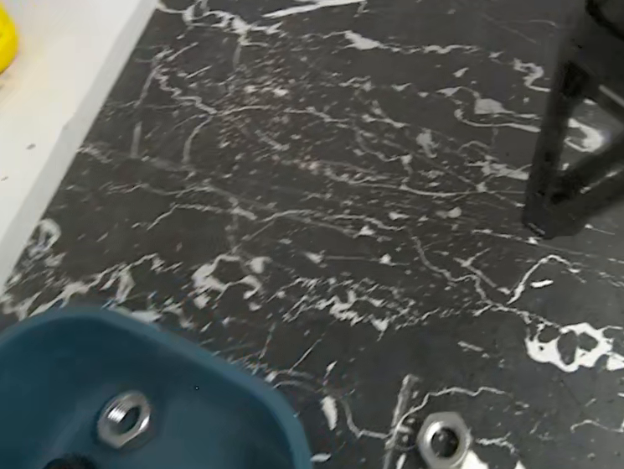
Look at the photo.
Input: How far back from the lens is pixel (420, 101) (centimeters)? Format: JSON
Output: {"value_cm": 36.9}
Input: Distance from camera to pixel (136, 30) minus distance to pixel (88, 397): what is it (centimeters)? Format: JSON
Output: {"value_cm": 13.7}
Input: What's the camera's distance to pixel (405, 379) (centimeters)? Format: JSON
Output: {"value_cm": 28.6}
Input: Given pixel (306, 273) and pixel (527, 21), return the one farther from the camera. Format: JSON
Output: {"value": "pixel (527, 21)"}
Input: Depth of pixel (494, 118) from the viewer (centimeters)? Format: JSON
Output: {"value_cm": 34.8}
